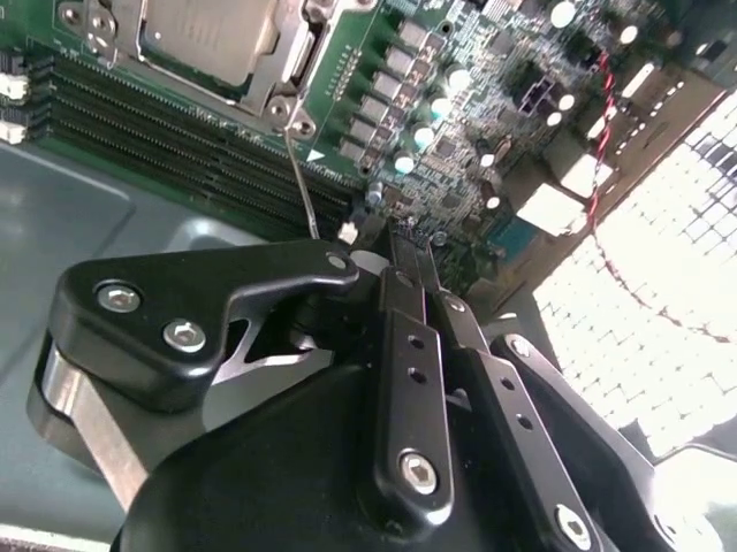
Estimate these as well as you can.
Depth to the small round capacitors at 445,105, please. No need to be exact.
180 mm.
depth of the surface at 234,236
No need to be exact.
229 mm.
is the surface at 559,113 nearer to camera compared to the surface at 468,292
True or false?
True.
